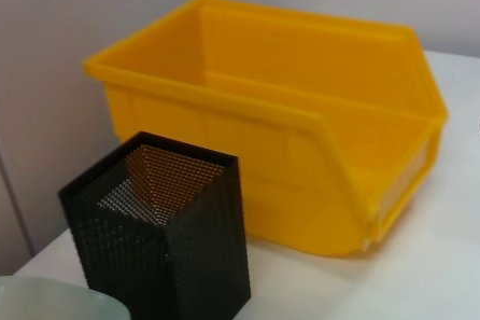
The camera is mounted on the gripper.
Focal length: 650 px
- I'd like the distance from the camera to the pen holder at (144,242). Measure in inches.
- 13 inches.
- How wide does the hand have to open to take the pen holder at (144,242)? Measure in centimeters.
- 12 centimeters.
